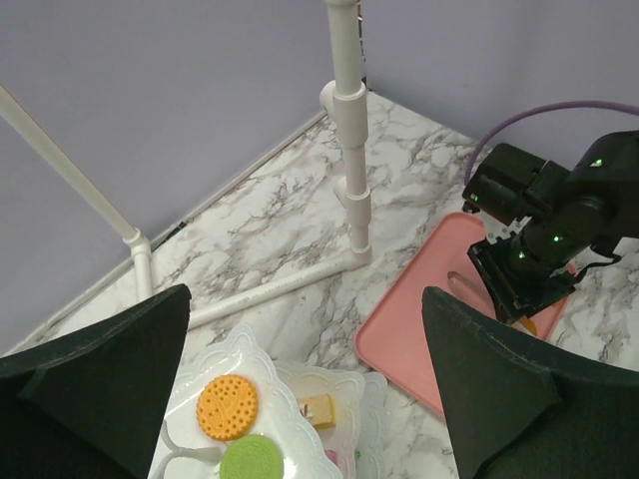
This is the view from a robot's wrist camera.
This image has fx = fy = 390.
The span of the orange biscuit seen at x=227, y=403 from edge to edge is 0.048m.
